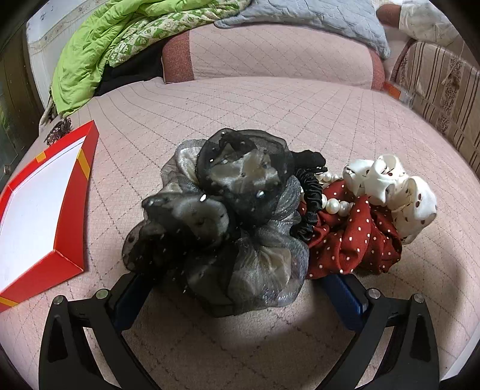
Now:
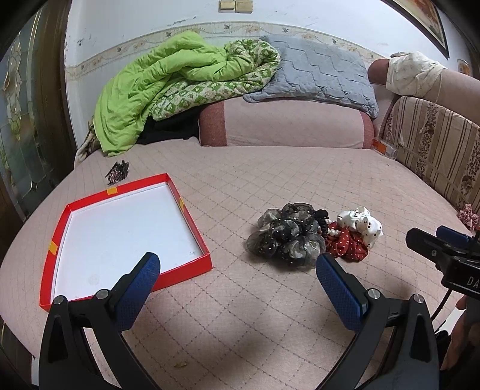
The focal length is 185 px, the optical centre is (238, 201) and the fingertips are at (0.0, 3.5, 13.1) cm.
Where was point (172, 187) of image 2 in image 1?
[88, 141]
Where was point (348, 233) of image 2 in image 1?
[369, 213]
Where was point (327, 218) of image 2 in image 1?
[324, 170]
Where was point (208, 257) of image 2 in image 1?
[61, 254]
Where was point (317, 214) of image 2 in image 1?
[300, 160]
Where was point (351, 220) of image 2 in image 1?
[378, 182]
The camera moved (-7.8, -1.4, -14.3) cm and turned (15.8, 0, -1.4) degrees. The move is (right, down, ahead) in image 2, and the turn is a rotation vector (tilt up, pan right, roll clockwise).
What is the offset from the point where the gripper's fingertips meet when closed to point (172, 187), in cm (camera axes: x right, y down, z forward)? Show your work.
Match in image 1: (88, 141)
Lens distortion: too large to triangulate
Estimated depth ≈ 35.5 cm
Right of the camera ≈ -13.3 cm
Down from the camera ≈ -2.7 cm
From the fingertips = (right, down, depth) − fingertips = (-13.3, -2.7, 35.5) − (0.0, 3.5, 13.1) = (-13.3, -6.2, 22.4) cm
Between the fingers? no
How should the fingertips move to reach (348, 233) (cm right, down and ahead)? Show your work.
Match in image 1: (369, 213)
Lens distortion: too large to triangulate
Estimated depth ≈ 23.1 cm
Right of the camera ≈ 15.9 cm
Down from the camera ≈ 4.7 cm
From the fingertips = (right, down, depth) − fingertips = (15.9, 4.7, 23.1) − (0.0, 3.5, 13.1) = (15.9, 1.2, 10.0) cm
Between the fingers? no
